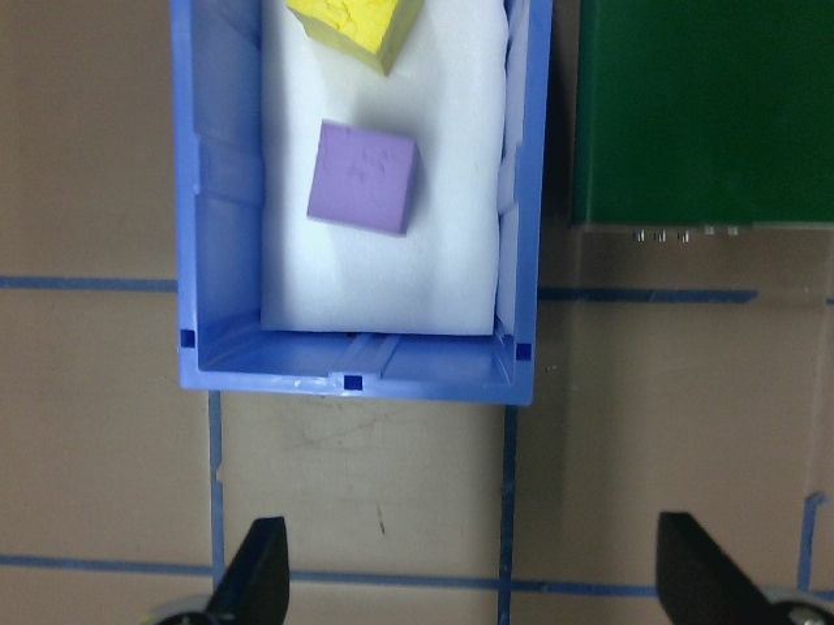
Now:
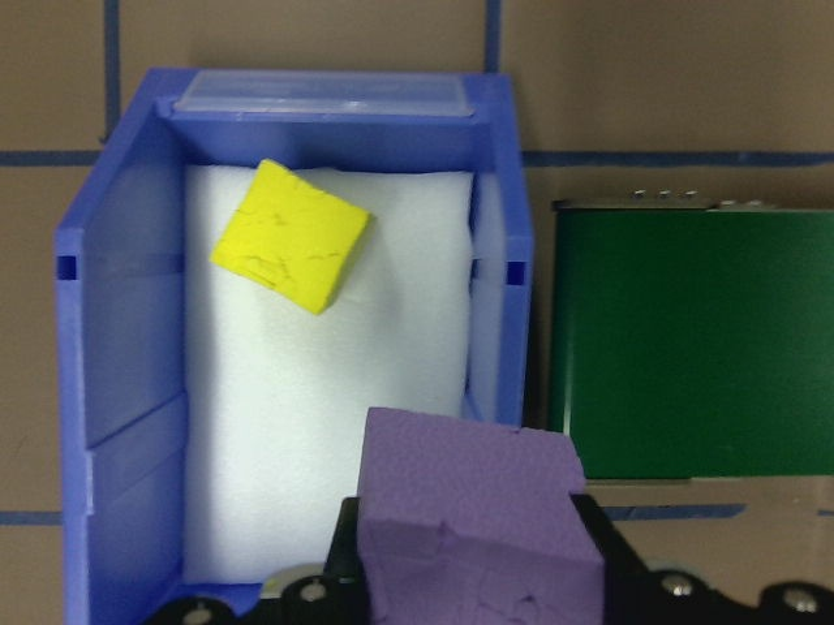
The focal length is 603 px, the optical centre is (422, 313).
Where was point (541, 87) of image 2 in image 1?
out of view
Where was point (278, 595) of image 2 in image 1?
on the gripper
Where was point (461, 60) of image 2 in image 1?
out of view
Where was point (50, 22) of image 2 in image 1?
out of view
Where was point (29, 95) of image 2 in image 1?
out of view
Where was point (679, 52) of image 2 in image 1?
out of view
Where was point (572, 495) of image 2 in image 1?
on the gripper
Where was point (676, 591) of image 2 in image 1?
on the gripper
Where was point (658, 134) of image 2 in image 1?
out of view
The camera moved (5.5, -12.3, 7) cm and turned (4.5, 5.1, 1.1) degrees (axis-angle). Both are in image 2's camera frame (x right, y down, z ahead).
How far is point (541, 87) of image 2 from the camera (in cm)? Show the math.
In image 1: out of view, so can't triangulate
Estimated depth ≈ 38.0 cm
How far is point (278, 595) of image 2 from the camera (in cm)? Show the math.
In image 1: it moves with the camera, so can't triangulate
Estimated depth ≈ 10.9 cm
